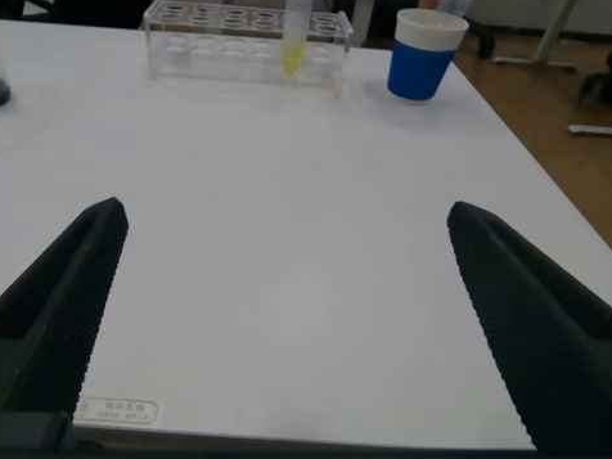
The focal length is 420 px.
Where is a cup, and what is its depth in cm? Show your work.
Position in the image: (430, 32)
Edges: (393, 50), (452, 59)
Apparent span = √((452 − 393)² + (59 − 50)²) = 60 px
Actual span ≈ 6.4 cm
Depth = focal length × actual span ÷ apparent span = 420 × 6.4 ÷ 60 = 44.8 cm
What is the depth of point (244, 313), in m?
0.269
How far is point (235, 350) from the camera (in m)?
0.249
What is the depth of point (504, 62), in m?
2.676
